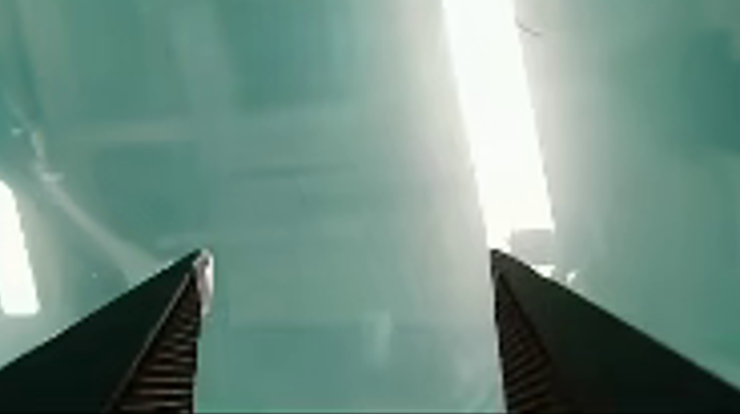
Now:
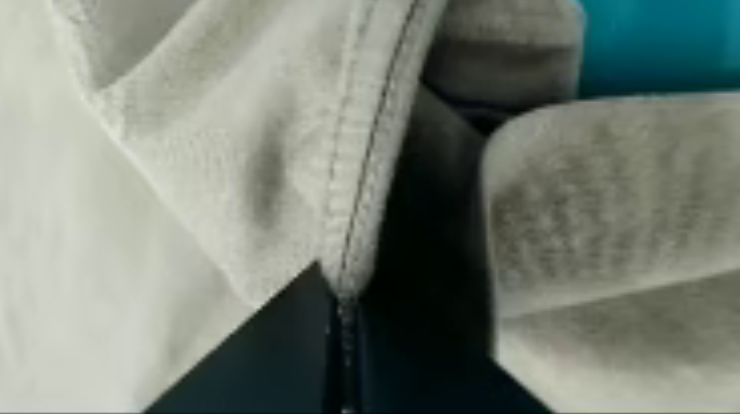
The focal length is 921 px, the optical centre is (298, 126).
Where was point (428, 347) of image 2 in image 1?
on the gripper
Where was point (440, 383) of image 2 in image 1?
on the gripper
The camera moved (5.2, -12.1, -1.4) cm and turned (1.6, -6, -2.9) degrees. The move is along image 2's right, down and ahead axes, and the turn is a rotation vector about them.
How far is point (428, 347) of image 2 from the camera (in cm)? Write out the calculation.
Match in image 1: it moves with the camera, so can't triangulate
Depth by eye: about 12.2 cm
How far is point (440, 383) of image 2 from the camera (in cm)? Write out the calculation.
Match in image 1: it moves with the camera, so can't triangulate
Depth by eye: about 11.2 cm
